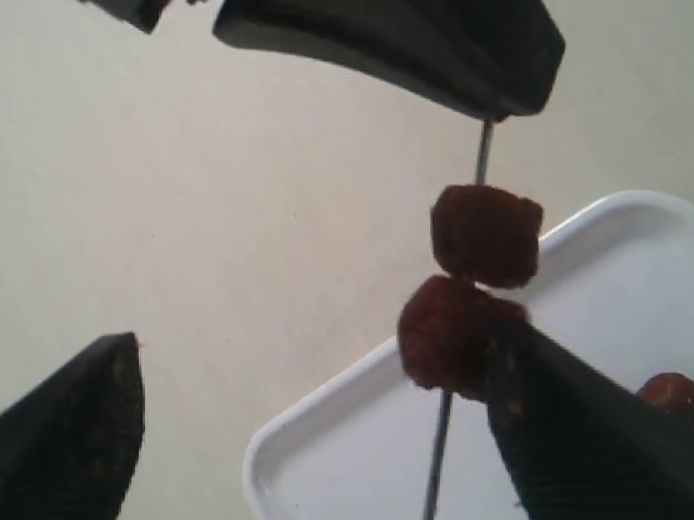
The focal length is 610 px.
the white tray at x=336, y=466 forward distance from tips along the gripper's pointing direction = 15.1 cm
in-plane offset from the tool axis to the white tray at x=336, y=466 = right 1.6 cm; down 16.4 cm
